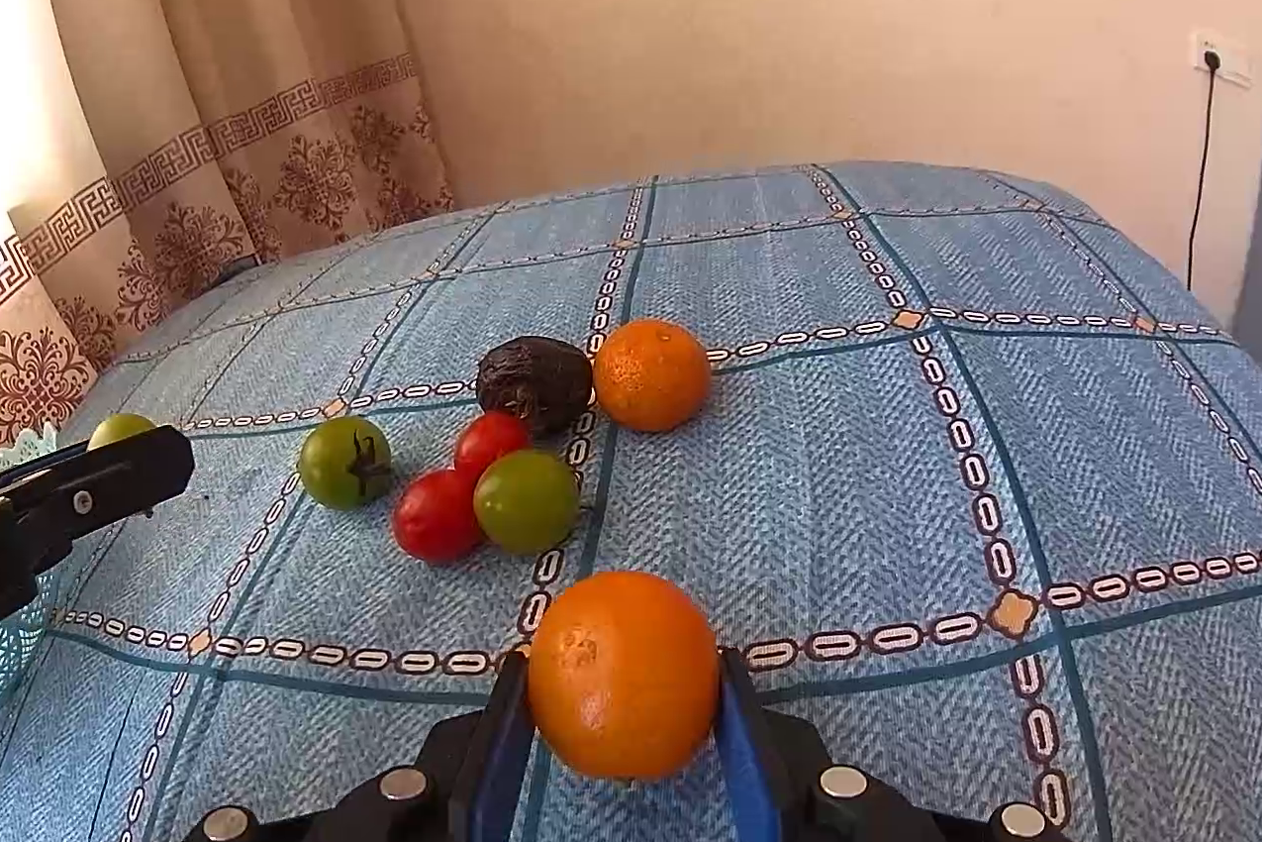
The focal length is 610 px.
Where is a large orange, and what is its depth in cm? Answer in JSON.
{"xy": [626, 652], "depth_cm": 10.2}
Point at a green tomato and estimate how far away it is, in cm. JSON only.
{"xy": [527, 495], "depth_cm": 16.3}
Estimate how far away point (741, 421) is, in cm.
19.9
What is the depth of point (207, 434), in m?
0.269
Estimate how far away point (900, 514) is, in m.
0.157
